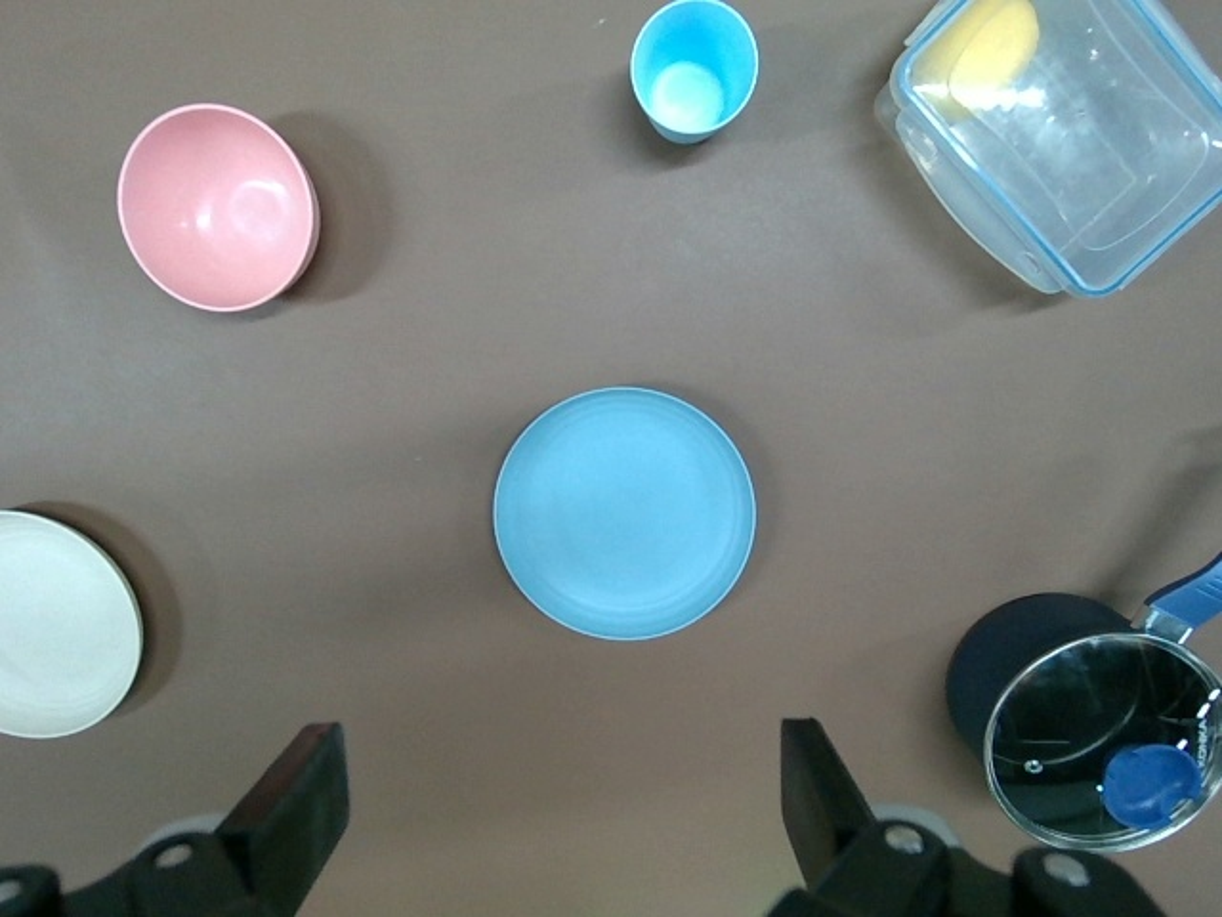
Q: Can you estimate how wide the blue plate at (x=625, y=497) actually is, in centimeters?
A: 20.1 centimeters
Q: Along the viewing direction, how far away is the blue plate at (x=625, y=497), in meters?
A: 0.579 meters
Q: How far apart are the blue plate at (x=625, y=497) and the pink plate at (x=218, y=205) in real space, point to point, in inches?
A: 14.6 inches
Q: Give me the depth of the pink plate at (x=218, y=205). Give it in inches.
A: 21.2 inches
